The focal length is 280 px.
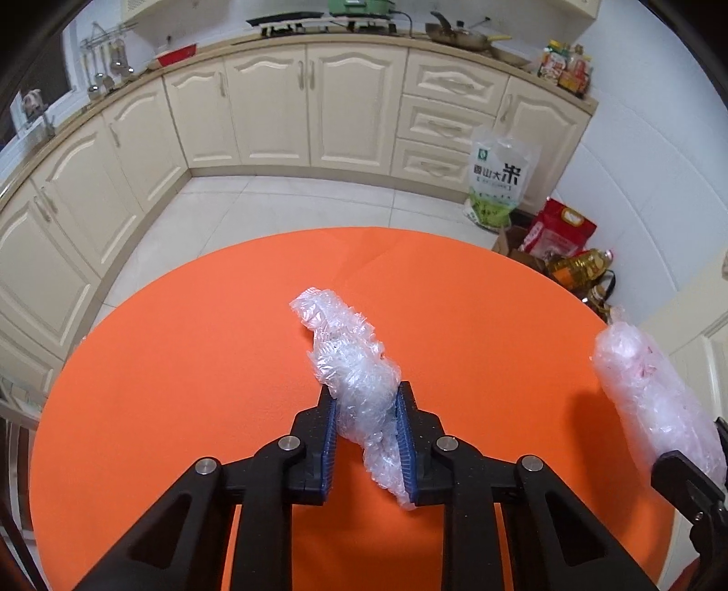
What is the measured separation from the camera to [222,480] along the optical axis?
6.2cm

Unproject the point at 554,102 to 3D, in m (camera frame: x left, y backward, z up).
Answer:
(-0.768, -0.735, 0.820)

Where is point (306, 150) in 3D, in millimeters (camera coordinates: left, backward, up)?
(274, -1216, 749)

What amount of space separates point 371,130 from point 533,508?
131.8cm

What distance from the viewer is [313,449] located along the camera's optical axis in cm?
7.7

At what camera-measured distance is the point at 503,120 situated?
884mm

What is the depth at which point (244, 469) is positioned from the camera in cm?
6.8

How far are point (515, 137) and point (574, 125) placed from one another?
0.294 m

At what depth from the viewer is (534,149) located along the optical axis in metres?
0.915

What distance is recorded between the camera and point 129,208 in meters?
0.848

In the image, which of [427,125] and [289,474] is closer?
[289,474]

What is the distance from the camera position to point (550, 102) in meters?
0.745

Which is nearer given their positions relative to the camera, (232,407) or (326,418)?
(326,418)

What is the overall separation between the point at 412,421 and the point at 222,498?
0.213 feet

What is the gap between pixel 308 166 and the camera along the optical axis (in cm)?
128.9

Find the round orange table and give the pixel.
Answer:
(181, 387)

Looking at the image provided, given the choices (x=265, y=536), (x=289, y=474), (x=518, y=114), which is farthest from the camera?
(x=518, y=114)

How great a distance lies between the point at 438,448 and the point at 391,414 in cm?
3.7
